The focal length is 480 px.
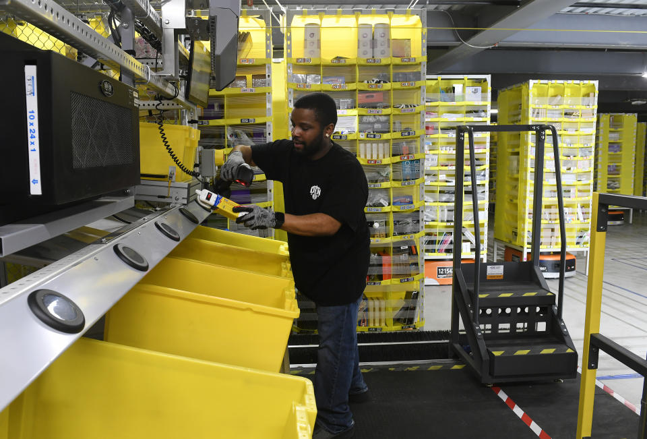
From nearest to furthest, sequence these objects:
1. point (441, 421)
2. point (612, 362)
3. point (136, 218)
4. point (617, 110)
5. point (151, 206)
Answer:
point (136, 218), point (151, 206), point (441, 421), point (612, 362), point (617, 110)

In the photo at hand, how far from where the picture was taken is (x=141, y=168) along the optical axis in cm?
242

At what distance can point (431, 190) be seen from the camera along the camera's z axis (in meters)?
7.09

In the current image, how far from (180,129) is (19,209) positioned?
4.38ft

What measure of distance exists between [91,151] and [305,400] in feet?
2.91

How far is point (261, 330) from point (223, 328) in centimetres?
14

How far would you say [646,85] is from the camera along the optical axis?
12414 mm

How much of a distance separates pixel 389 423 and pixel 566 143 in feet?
19.1

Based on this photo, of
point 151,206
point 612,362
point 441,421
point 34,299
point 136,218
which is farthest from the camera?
point 612,362

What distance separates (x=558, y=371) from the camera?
12.1 feet

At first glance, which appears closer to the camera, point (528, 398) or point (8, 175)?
point (8, 175)

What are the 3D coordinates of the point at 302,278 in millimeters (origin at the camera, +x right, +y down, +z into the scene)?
(-122, 349, 2852)

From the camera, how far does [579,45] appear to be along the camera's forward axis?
8273 millimetres

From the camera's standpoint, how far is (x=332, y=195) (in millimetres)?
2598

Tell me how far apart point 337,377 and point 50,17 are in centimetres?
230

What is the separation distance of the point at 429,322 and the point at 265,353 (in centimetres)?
412

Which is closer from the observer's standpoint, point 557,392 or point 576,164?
point 557,392

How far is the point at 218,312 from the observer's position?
5.51 ft

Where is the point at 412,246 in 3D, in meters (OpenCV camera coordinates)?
(0.88, 0.27, 4.79)

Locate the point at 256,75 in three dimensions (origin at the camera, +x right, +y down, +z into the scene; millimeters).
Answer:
(-624, -1341, 4461)

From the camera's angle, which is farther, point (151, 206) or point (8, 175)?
point (151, 206)

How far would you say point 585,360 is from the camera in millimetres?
2270

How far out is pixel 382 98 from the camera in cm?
467
